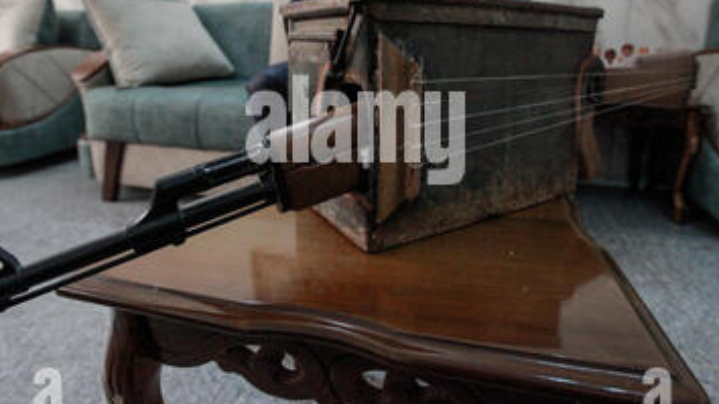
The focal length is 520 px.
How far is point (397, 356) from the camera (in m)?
0.500
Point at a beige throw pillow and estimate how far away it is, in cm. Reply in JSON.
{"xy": [153, 37], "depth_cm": 154.7}
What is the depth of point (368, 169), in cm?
60.5
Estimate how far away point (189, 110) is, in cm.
137.4
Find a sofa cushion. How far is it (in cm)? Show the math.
Location: (171, 114)
Edge pixels: (86, 114), (250, 120)
Span in the image = sqrt((250 - 86)^2 + (120 - 114)^2) = 164 px
Physical span: about 44.6 cm
Distance = focal length * physical span / span in the image = 520 * 44.6 / 164 = 141.4 cm
